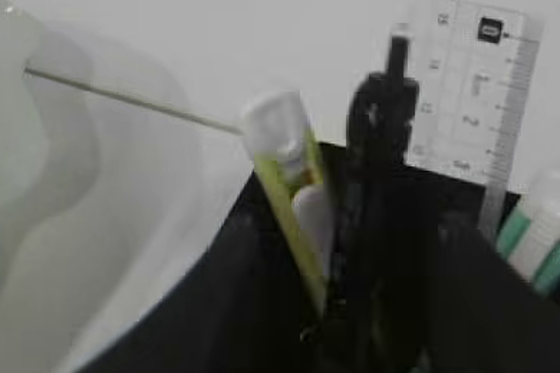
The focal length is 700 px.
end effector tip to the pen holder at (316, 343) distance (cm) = 6
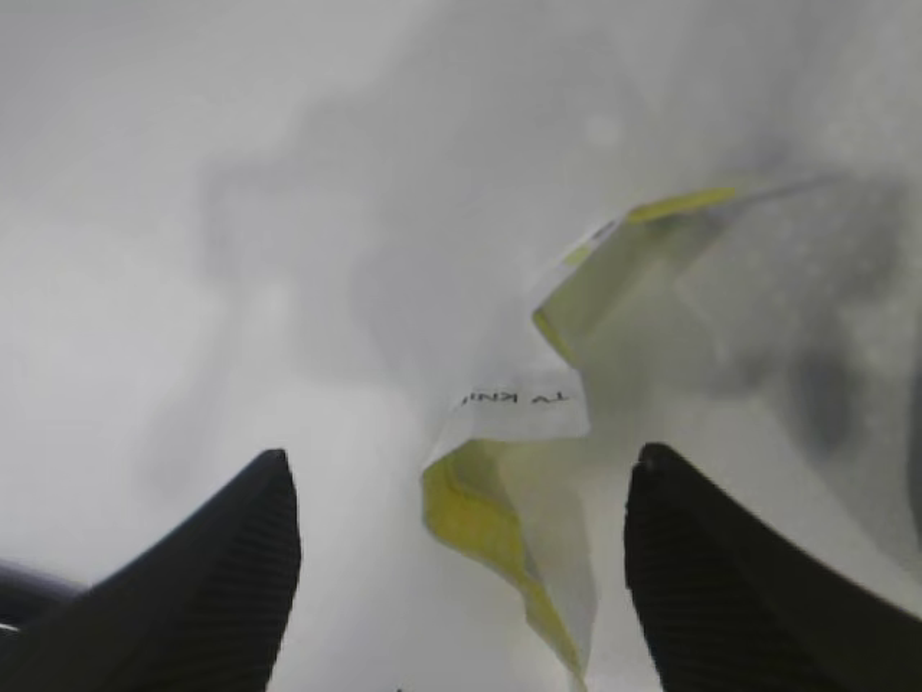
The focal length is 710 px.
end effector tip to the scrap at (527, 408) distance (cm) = 5
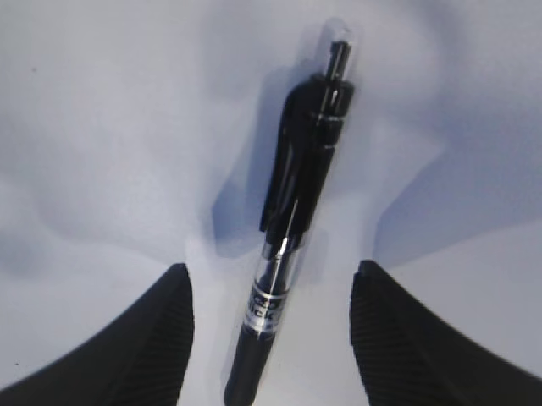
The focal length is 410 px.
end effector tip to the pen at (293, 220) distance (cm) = 2
